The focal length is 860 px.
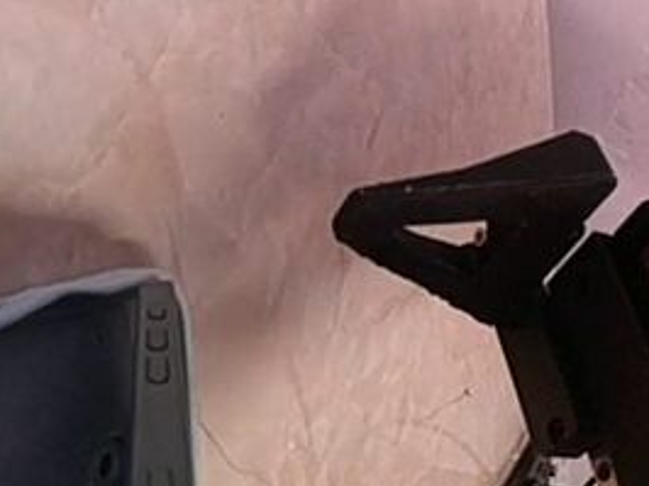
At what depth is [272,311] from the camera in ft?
0.84

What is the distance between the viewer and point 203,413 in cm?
22.6

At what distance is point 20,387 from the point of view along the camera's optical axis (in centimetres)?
16.0

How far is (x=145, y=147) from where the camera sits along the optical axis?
198 millimetres

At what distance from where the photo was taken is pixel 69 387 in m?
0.17

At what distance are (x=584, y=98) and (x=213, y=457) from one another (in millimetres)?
553

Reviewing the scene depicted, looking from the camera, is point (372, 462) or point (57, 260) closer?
point (57, 260)

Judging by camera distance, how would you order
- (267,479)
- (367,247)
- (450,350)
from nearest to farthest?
1. (367,247)
2. (267,479)
3. (450,350)

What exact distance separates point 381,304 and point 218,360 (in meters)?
0.12

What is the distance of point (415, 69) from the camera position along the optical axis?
0.36m

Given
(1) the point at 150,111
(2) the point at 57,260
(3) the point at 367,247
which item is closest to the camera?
(2) the point at 57,260

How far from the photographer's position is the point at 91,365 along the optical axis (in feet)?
0.59

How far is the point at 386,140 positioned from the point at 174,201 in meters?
0.14

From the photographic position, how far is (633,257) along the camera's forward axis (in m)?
0.25

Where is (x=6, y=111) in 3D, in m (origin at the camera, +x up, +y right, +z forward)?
(0.026, -0.061, 0.158)

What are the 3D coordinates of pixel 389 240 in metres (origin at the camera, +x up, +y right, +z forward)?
(0.001, 0.017, 0.227)

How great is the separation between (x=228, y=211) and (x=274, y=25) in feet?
0.20

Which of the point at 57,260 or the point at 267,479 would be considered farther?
the point at 267,479

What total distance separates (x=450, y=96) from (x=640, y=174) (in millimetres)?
348

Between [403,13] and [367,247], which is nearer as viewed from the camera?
[367,247]

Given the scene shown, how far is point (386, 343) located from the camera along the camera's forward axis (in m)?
0.34

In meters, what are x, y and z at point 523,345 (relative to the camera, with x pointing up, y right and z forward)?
(-0.031, 0.062, 0.262)

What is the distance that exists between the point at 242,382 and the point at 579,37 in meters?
0.54
